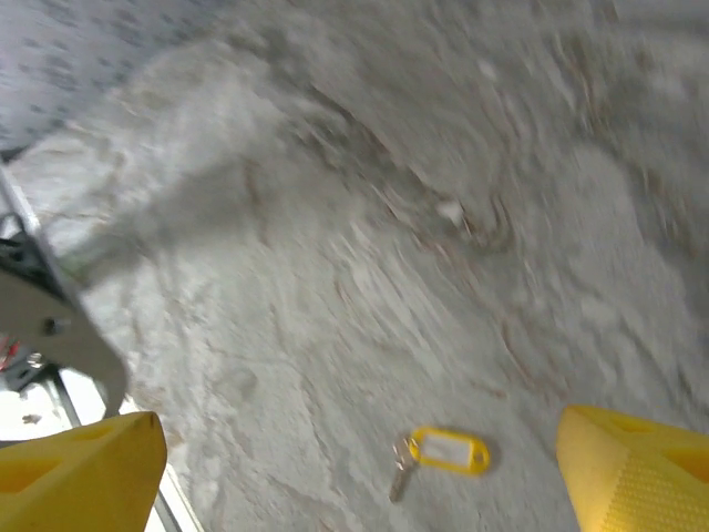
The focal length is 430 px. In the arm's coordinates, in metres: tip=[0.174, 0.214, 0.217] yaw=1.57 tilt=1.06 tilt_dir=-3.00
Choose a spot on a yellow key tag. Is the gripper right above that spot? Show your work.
Yellow key tag: pixel (444, 449)
Spot straight below the gripper: (442, 510)
Offset right in the image ≈ 0.006 m
Offset up in the image ≈ 0.033 m
Image right, in the arm's axes = (cos(yaw), sin(yaw)) = (cos(1.57), sin(1.57)) = (0.001, 1.000)
Image up, in the arm's axes = (-sin(yaw), cos(yaw)) = (-1.000, 0.001)
Move = offset right × image right + offset up × image up = 0.006 × (0.001, 1.000) + 0.033 × (-1.000, 0.001) = (-0.033, 0.006) m
Target = tip + move = (0.174, 0.214) + (-0.033, 0.006) = (0.141, 0.220) m
Length of the move = √((-0.033)² + 0.006²) = 0.034 m
Lined up (within 0.02 m)? 0.034 ≥ 0.02, so no
